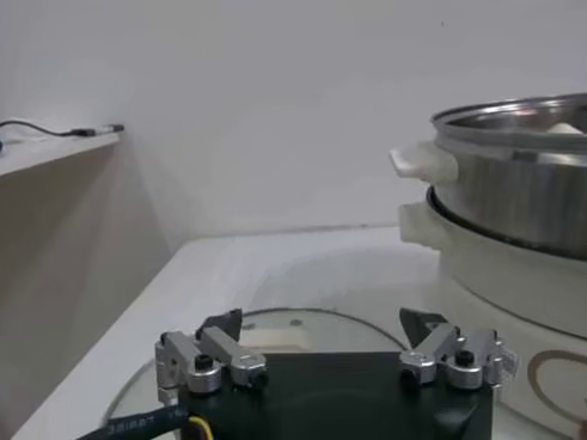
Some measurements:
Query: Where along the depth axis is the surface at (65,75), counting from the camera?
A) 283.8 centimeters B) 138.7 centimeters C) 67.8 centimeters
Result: C
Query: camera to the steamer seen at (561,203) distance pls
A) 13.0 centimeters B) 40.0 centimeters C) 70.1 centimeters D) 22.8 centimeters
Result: D
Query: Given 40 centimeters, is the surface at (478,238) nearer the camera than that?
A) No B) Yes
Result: B
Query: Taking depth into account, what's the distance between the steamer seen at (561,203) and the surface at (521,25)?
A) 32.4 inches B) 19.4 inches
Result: B
